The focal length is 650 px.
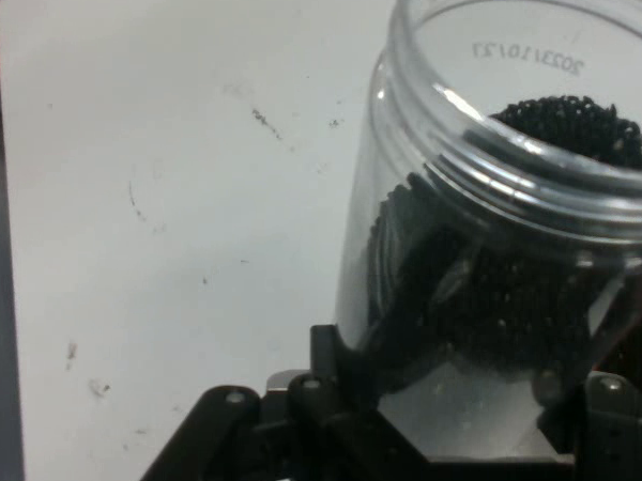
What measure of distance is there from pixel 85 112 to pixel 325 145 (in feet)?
0.691

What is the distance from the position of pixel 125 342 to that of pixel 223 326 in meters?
0.068

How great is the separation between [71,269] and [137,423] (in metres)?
0.130

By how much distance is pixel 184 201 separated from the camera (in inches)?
18.64

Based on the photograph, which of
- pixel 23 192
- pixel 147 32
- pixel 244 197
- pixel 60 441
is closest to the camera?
pixel 60 441

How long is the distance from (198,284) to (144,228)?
67 mm

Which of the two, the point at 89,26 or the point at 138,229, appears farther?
the point at 89,26

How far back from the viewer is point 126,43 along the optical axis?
55.8 centimetres

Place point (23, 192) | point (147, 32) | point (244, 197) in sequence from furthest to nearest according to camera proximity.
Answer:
point (147, 32), point (23, 192), point (244, 197)

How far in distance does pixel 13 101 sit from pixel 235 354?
31.9 cm

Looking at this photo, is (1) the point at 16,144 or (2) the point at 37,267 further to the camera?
(1) the point at 16,144

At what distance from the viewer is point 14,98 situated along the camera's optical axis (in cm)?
56.0

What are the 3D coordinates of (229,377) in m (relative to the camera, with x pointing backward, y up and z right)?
(-0.406, -0.086, -0.057)

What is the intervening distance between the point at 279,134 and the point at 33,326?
221 millimetres

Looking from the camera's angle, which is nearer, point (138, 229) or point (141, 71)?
point (138, 229)

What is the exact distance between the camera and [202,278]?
17.40 inches

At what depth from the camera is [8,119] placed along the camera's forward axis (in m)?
0.550

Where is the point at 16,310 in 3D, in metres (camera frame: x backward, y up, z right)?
(-0.464, -0.050, -0.216)

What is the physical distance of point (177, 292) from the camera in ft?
1.449

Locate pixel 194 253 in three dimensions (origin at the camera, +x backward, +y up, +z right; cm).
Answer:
(-45.2, -0.9, -8.8)

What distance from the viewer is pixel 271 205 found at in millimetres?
455

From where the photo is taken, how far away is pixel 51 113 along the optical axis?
541 millimetres

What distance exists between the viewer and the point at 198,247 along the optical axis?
45.3cm
